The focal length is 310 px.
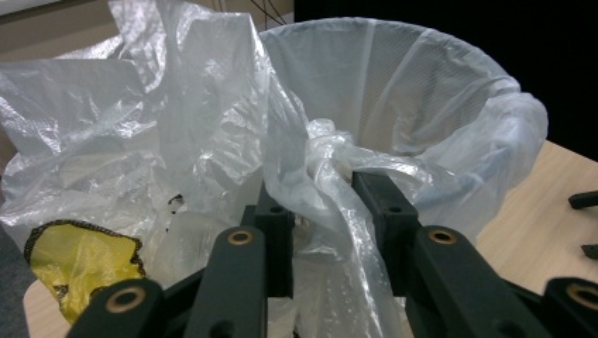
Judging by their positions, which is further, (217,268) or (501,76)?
(501,76)

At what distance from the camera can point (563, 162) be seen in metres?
0.524

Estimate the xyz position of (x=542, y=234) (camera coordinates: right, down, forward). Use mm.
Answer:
(351, 94, 438)

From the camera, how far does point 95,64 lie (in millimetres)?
184

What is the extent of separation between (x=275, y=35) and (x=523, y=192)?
0.459 meters

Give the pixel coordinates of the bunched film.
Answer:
(332, 190)

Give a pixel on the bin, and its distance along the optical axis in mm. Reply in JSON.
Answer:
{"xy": [423, 90], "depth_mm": 303}

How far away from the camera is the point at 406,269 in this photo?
7.8cm

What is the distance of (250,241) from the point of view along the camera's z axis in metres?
0.071

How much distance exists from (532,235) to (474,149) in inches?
13.61

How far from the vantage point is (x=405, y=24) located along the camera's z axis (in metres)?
0.291

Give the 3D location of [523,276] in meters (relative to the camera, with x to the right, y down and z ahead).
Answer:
(0.296, 0.142, 0.400)

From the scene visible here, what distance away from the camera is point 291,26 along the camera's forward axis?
304 millimetres

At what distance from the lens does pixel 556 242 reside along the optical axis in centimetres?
42.8

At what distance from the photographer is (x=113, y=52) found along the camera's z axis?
188mm

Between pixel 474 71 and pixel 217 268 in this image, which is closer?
pixel 217 268

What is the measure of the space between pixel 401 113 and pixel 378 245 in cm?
28.2

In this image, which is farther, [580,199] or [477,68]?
[580,199]

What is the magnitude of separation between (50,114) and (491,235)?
20.32 inches
